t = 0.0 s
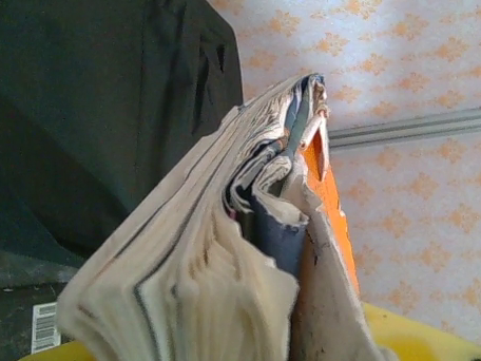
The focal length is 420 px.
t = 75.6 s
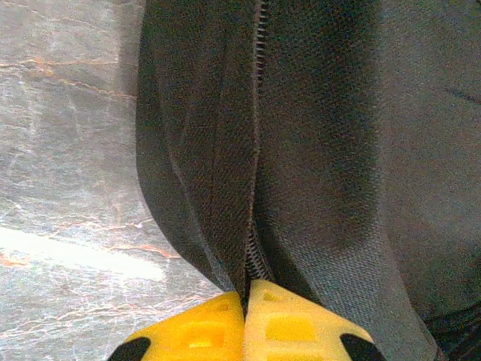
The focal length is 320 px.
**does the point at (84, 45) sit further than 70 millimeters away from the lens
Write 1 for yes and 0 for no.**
1

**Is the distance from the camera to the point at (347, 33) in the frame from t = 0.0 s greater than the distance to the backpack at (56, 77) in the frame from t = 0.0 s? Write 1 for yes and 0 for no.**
1

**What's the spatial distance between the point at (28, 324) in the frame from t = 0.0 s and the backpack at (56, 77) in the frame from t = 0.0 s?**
199 millimeters.

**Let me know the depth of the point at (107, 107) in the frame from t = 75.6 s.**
169 millimeters.

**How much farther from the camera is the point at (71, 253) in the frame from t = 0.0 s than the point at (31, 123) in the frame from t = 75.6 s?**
131 millimeters.

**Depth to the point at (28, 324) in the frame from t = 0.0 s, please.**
340 millimeters.

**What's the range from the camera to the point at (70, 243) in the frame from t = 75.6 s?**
177 millimeters.

